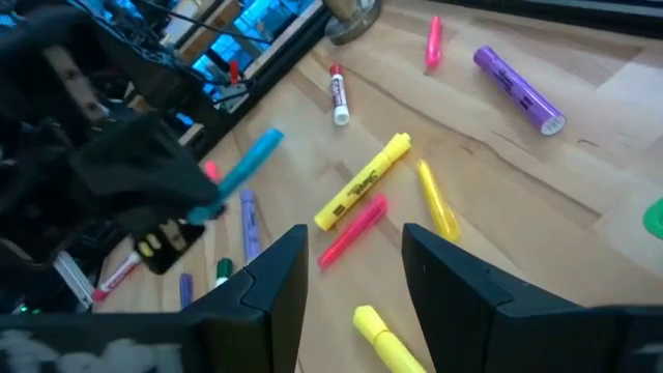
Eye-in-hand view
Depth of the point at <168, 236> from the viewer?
0.259 m
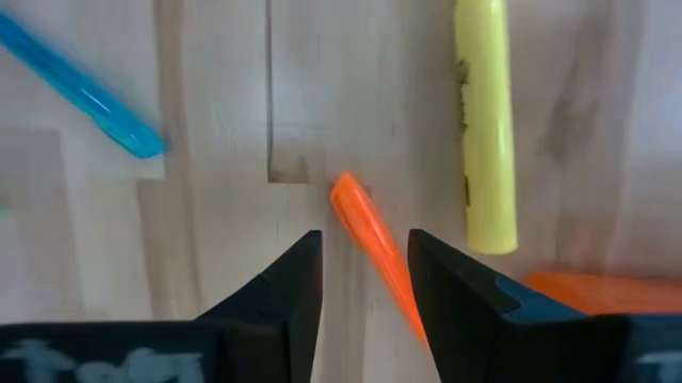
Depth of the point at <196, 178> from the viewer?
0.144 m
